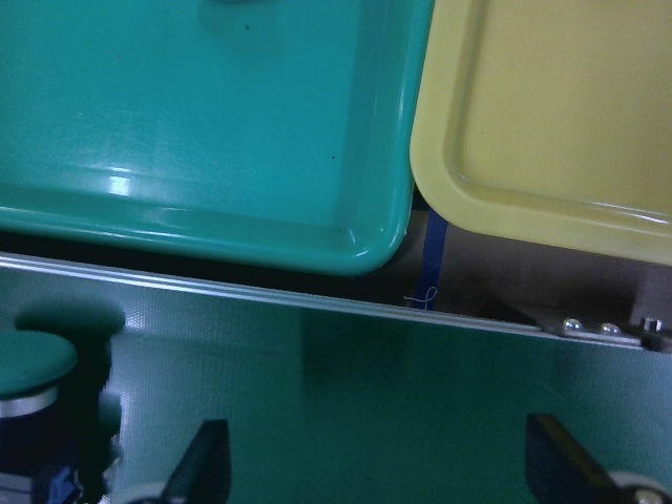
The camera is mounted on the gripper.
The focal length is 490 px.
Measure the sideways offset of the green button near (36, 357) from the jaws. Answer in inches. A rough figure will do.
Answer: 4 inches left.
